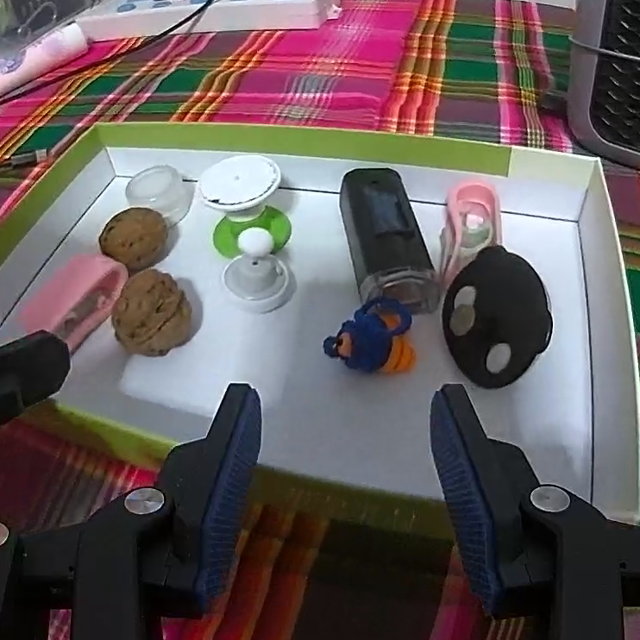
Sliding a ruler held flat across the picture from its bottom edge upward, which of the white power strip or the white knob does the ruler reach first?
the white knob
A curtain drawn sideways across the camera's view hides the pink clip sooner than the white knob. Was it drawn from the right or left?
left
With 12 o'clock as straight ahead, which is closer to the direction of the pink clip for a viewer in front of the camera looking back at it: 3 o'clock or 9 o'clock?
3 o'clock
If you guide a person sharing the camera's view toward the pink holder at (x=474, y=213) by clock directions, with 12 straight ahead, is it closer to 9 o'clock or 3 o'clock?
3 o'clock
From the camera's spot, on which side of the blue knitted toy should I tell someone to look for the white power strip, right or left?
left
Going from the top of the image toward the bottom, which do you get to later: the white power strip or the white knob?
the white knob
